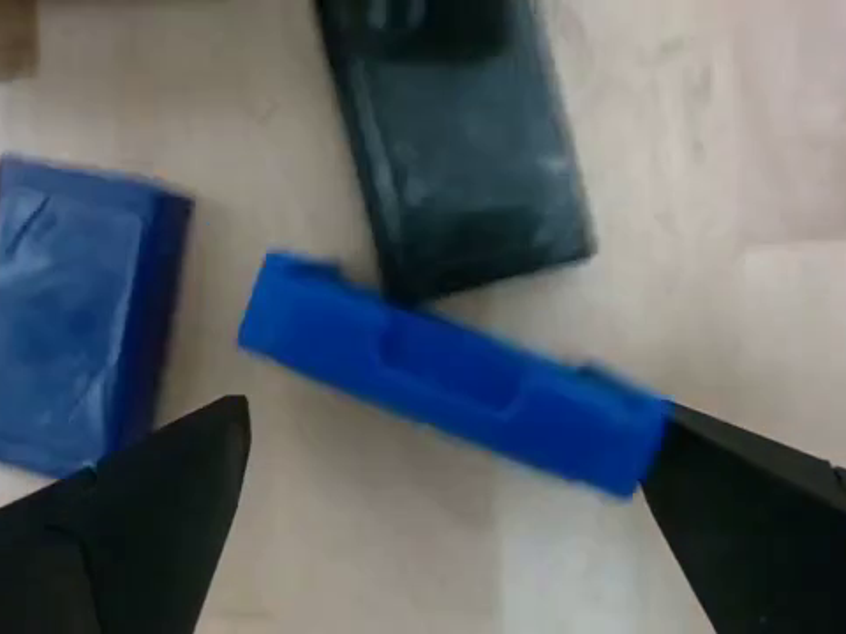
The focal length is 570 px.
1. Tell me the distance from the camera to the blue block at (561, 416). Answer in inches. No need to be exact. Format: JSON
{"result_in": 3}
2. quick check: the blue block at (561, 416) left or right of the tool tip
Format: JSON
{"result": "right"}
